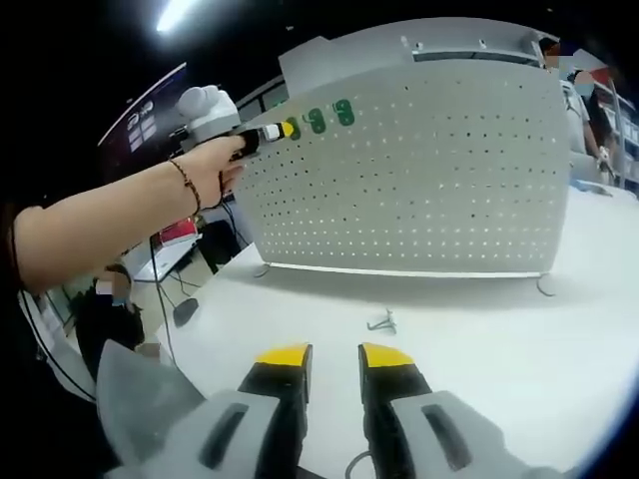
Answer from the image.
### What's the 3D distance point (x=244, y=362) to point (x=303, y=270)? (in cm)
26.9 centimetres

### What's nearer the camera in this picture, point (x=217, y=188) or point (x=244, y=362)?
point (x=217, y=188)

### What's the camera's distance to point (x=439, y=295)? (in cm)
32.8 centimetres

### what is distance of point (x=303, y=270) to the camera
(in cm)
51.8 centimetres

